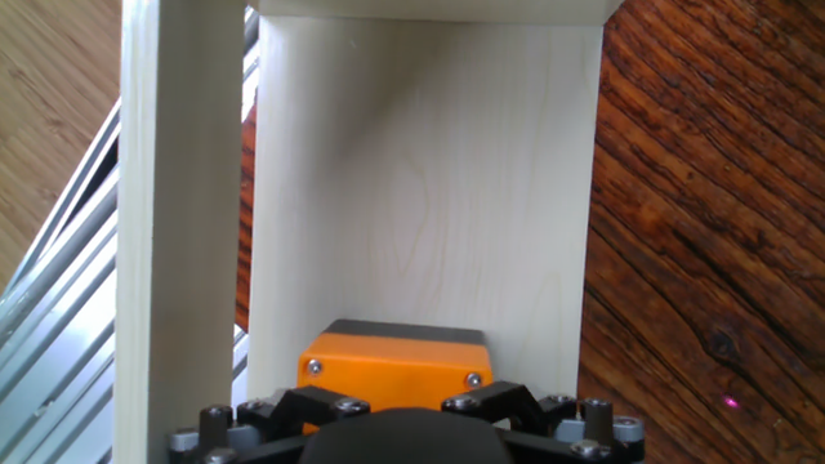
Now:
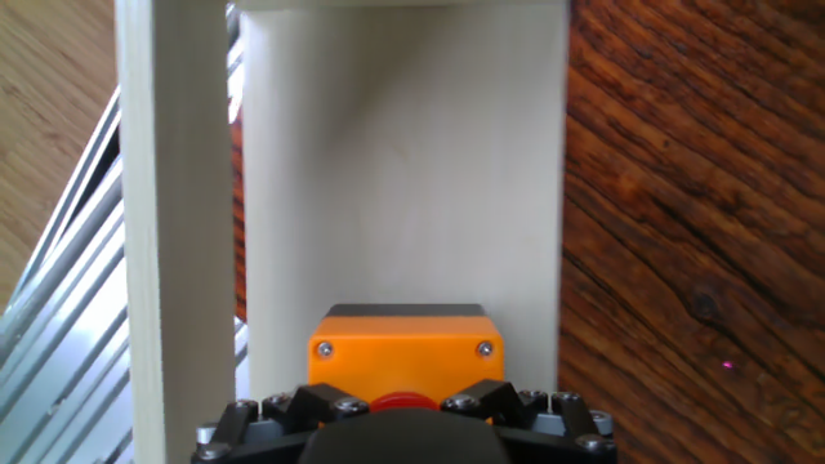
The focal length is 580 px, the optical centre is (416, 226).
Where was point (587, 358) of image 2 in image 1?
[597, 392]
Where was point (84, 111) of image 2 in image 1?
[89, 100]
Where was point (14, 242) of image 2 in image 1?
[10, 231]
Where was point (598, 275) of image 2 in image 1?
[614, 306]
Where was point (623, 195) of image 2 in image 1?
[644, 225]
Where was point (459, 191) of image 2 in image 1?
[491, 216]
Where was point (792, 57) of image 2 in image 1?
[823, 95]
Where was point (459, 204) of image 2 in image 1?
[490, 230]
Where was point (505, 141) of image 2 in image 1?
[543, 166]
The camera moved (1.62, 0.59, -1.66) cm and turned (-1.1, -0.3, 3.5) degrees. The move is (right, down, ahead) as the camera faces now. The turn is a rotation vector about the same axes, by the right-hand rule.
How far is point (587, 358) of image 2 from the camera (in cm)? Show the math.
Match in image 1: (597, 392)
Lens distortion: small
With the camera's turn undone = (597, 392) rotated by (1.1, 0.3, -3.5) degrees = (609, 369)
Shift in x = 609 - 587 = 22 px
Pixels from centre = 609 - 416 = 193 px
Depth = (focal length * move right - pixels from centre * move ahead) / shift = (580 * 1.62 - 193 * (-1.66)) / 22 = (939.6 - (-320.38)) / 22 = 1259.98 / 22 = 57.3 cm
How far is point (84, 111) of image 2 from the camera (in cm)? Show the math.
Match in image 1: (89, 100)
Lens distortion: small
With the camera's turn undone = (89, 100) rotated by (1.1, 0.3, -3.5) degrees = (84, 109)
Shift in y = 109 - 111 = -2 px, too small to triangulate
Depth ≈ 148.5 cm
